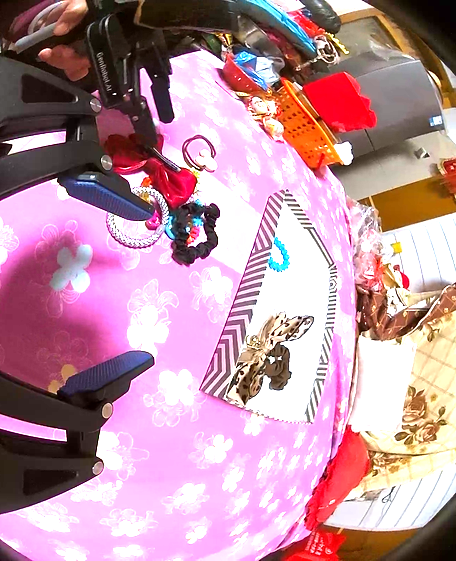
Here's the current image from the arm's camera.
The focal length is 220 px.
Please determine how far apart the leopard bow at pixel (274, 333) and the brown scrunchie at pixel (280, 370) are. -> 0.048 metres
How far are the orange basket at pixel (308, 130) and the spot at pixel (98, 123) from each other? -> 0.566 metres
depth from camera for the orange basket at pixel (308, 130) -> 0.455 metres
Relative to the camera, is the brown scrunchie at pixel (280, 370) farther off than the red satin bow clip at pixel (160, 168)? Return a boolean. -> true
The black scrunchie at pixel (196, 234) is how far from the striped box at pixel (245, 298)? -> 0.085 metres
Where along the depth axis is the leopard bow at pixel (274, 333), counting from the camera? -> 0.250 metres
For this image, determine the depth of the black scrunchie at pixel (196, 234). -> 0.219 metres
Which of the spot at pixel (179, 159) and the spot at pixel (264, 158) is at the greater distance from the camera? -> the spot at pixel (264, 158)
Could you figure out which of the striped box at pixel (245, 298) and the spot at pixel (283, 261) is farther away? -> the spot at pixel (283, 261)
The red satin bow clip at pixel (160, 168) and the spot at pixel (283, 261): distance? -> 0.230 metres
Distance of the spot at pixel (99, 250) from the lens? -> 0.161 metres
